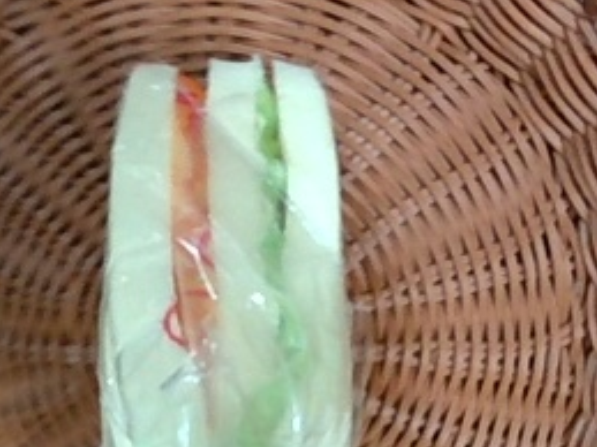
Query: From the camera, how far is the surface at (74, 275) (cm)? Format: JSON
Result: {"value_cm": 26.5}
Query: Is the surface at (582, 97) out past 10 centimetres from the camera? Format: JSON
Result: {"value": true}
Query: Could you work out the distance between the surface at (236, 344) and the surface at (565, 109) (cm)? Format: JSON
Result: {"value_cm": 13.0}
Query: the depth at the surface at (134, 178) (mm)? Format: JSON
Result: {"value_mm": 163}
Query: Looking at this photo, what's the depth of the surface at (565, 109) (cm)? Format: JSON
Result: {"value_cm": 24.0}
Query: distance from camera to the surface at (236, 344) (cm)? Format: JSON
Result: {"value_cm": 15.4}
